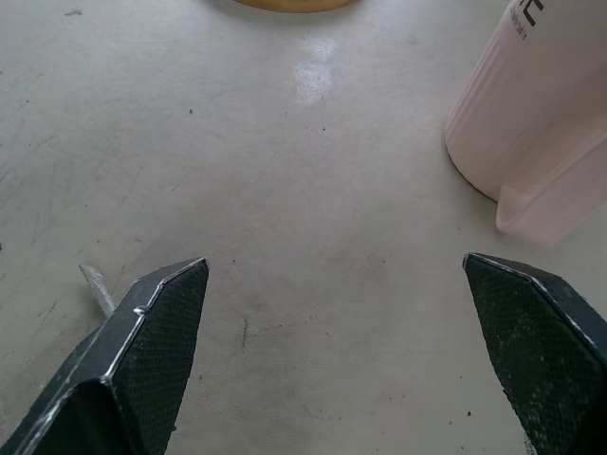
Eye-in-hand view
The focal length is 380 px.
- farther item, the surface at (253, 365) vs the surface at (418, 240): The surface at (418, 240).
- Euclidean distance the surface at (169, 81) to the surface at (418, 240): 5.4 inches.
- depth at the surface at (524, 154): 5.4 inches.
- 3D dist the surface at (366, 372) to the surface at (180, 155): 4.4 inches.
